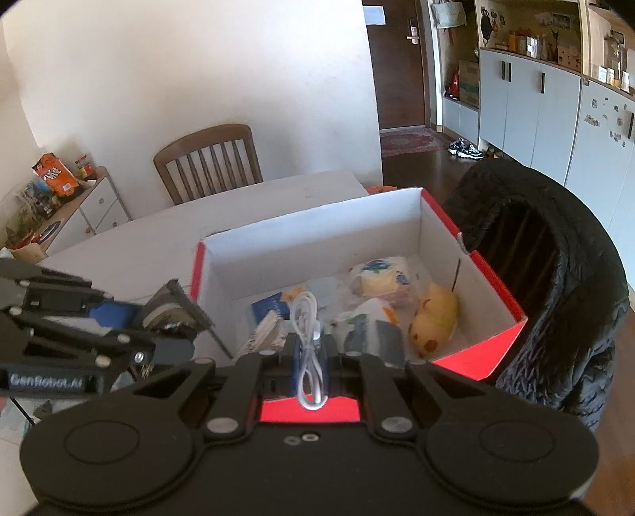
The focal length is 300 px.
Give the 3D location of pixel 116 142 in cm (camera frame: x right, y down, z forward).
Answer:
(-88.9, -59.1, 103.5)

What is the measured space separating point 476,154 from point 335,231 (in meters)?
2.413

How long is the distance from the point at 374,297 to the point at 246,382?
0.271m

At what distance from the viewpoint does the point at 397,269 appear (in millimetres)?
334

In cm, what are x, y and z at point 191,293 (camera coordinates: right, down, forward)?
(-12.0, 2.2, 27.7)

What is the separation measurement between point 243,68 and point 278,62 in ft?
0.466

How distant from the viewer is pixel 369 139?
1.253 meters

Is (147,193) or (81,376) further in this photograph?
(147,193)

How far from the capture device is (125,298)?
45.6 cm

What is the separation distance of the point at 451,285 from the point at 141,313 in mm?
307

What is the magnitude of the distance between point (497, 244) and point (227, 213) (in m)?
0.605

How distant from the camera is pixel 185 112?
40.77 inches

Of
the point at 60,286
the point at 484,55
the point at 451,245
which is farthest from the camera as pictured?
the point at 484,55

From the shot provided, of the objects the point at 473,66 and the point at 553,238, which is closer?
the point at 553,238

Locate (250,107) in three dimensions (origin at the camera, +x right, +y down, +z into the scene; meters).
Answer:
(-0.257, -0.688, 1.080)

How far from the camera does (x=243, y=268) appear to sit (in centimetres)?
37.0

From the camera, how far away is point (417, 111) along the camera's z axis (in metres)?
2.670

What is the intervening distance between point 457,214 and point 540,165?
1.567 m

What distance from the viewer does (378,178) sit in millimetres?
1405

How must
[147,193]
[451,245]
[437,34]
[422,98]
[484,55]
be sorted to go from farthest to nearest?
[422,98] > [437,34] > [484,55] > [147,193] > [451,245]

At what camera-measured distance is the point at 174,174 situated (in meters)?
1.180

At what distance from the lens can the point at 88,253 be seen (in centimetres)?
60.8

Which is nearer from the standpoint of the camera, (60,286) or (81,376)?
(81,376)
